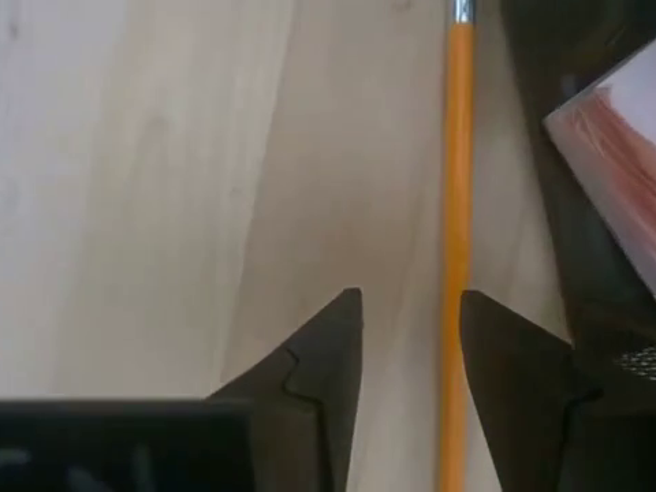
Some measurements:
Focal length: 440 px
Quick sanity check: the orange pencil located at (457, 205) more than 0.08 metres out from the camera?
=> yes
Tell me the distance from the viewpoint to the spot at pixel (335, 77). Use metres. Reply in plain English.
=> The spot at pixel (335, 77) lies at roughly 0.125 metres from the camera.
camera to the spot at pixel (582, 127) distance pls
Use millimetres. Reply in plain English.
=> From the viewpoint of this photo, the spot at pixel (582, 127) is 116 millimetres away.
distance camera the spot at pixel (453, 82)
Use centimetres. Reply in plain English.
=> The spot at pixel (453, 82) has a depth from the camera of 12.4 centimetres.
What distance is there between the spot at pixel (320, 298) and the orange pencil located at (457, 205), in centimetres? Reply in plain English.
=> Taking depth into account, the spot at pixel (320, 298) and the orange pencil located at (457, 205) are 4.8 centimetres apart.
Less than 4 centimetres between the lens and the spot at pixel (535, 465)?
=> no
